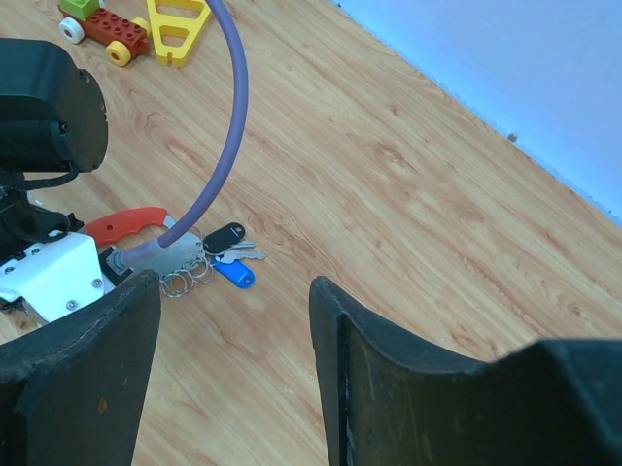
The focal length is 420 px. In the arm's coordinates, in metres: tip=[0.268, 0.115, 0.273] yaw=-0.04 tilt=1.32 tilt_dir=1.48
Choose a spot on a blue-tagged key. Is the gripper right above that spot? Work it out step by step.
Blue-tagged key: pixel (232, 271)
Where the gripper would land: (192, 368)
Offset right in the picture ≈ 0.034 m
Offset up in the picture ≈ 0.092 m
Picture right, in the arm's axes = (cos(yaw), sin(yaw)) = (cos(-0.04), sin(-0.04)) = (0.999, -0.040)
Picture up, in the arm's axes = (-sin(yaw), cos(yaw)) = (0.040, 0.999)
Move = offset right · picture right + offset up · picture up = 0.034 · (0.999, -0.040) + 0.092 · (0.040, 0.999) = (0.038, 0.091) m
Goal = tip + move = (0.268, 0.115) + (0.038, 0.091) = (0.306, 0.206) m
Length of the move = √(0.038² + 0.091²) = 0.099 m
Lined up (within 0.02 m)? 0.099 ≥ 0.02, so no
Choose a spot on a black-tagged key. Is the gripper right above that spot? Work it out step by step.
Black-tagged key: pixel (227, 237)
Where the gripper would land: (192, 368)
Offset right in the picture ≈ 0.028 m
Offset up in the picture ≈ 0.126 m
Picture right, in the arm's axes = (cos(yaw), sin(yaw)) = (cos(-0.04), sin(-0.04)) = (0.999, -0.040)
Picture up, in the arm's axes = (-sin(yaw), cos(yaw)) = (0.040, 0.999)
Move = offset right · picture right + offset up · picture up = 0.028 · (0.999, -0.040) + 0.126 · (0.040, 0.999) = (0.033, 0.125) m
Goal = tip + move = (0.268, 0.115) + (0.033, 0.125) = (0.301, 0.240) m
Length of the move = √(0.033² + 0.125²) = 0.129 m
Lined up (within 0.02 m)? 0.129 ≥ 0.02, so no
